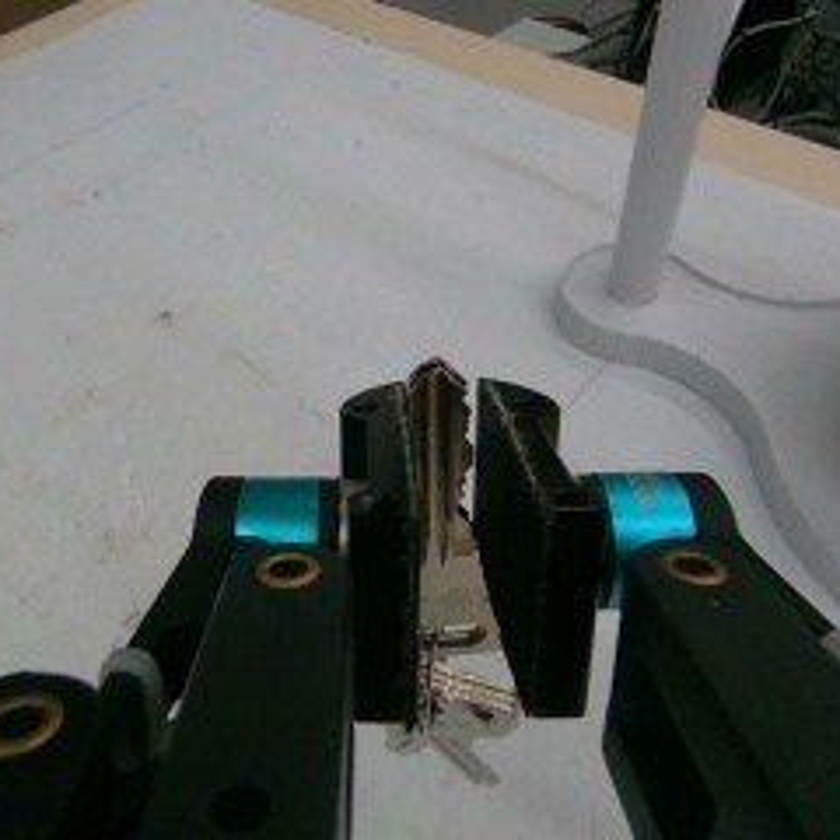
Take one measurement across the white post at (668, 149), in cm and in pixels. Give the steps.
Real span ≈ 1.9 cm
Opposite edges: (638, 140), (692, 156)
Apparent span = √((692 - 638)² + (156 - 140)²) = 56 px
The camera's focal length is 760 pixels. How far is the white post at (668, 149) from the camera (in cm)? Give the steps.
Depth = focal length · real span / apparent span = 760 · 1.9 / 56 = 25.8 cm
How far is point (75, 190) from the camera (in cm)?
41.6
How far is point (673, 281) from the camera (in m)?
0.310
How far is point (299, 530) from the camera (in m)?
0.084
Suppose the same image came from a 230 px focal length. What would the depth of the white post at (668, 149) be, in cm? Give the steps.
Depth = focal length · real span / apparent span = 230 · 1.9 / 56 = 7.8 cm
